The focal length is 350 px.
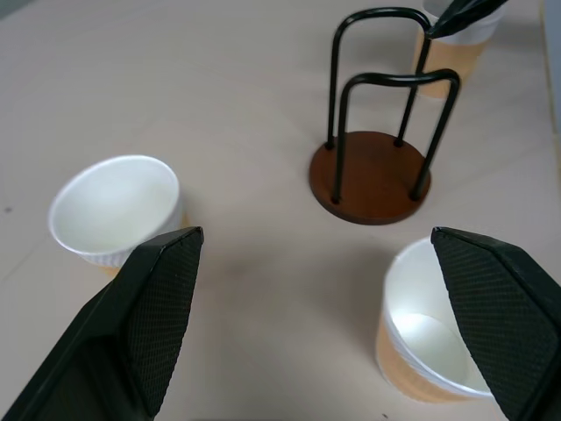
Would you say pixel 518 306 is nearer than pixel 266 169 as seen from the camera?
Yes

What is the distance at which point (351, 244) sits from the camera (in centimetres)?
27.3

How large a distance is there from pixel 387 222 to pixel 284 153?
0.386ft

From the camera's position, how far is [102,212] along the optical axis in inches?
9.01

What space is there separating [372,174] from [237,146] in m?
0.13

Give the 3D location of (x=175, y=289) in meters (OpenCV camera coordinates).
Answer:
(-0.025, 0.018, 0.080)

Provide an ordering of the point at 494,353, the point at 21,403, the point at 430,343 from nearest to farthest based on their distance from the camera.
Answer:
the point at 21,403
the point at 494,353
the point at 430,343

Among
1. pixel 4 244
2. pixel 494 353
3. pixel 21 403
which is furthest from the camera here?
pixel 4 244

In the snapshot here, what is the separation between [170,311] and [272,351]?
0.551 feet

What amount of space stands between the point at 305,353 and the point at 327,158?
0.17m

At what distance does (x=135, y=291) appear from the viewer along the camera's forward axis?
6.4 centimetres

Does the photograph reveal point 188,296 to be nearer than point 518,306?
No

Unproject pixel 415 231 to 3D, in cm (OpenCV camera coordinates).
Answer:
(10.7, 1.5, 27.7)

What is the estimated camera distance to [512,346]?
0.226ft

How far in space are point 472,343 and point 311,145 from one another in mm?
271

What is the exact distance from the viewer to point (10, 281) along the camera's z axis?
27.6 cm

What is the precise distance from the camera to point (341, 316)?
0.24 metres

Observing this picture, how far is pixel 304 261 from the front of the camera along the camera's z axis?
10.48 inches

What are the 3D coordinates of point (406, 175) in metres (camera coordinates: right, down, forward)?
(0.107, -0.031, 0.296)

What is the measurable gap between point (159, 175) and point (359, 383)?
183 millimetres

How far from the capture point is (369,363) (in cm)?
22.3

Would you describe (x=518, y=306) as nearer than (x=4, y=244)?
Yes

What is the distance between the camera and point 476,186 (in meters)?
0.30
